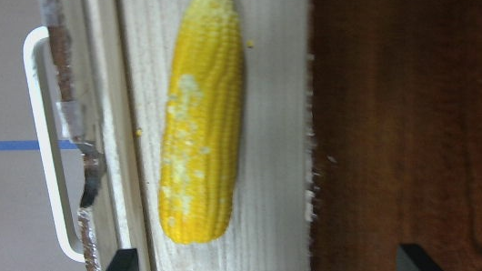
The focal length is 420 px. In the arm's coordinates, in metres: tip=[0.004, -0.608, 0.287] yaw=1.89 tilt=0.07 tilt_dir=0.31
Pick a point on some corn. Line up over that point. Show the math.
Corn: pixel (204, 106)
Spot straight below the gripper: (249, 141)
Gap right in the image ≈ -0.030 m
Gap up in the image ≈ 0.037 m
Image right, in the arm's axes = (cos(yaw), sin(yaw)) = (cos(1.89), sin(1.89)) = (-0.314, 0.949)
Image up, in the arm's axes = (-sin(yaw), cos(yaw)) = (-0.949, -0.314)
Move = gap right × image right + gap up × image up = -0.030 × (-0.314, 0.949) + 0.037 × (-0.949, -0.314) = (-0.026, -0.040) m
New position = tip + move = (0.004, -0.608) + (-0.026, -0.040) = (-0.022, -0.648) m
Length of the move = √((-0.026)² + (-0.040)²) = 0.048 m
Lined up before moving (within 0.02 m)? 0.048 ≥ 0.02, so no
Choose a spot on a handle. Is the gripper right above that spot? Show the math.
Handle: pixel (38, 39)
Spot straight below the gripper: (249, 141)
Gap right in the image ≈ -0.135 m
Gap up in the image ≈ 0.080 m
Image right, in the arm's axes = (cos(yaw), sin(yaw)) = (cos(1.89), sin(1.89)) = (-0.314, 0.949)
Image up, in the arm's axes = (-sin(yaw), cos(yaw)) = (-0.949, -0.314)
Move = gap right × image right + gap up × image up = -0.135 × (-0.314, 0.949) + 0.080 × (-0.949, -0.314) = (-0.034, -0.153) m
New position = tip + move = (0.004, -0.608) + (-0.034, -0.153) = (-0.030, -0.761) m
Length of the move = √((-0.034)² + (-0.153)²) = 0.157 m
Lined up (within 0.02 m)? 0.157 ≥ 0.02, so no
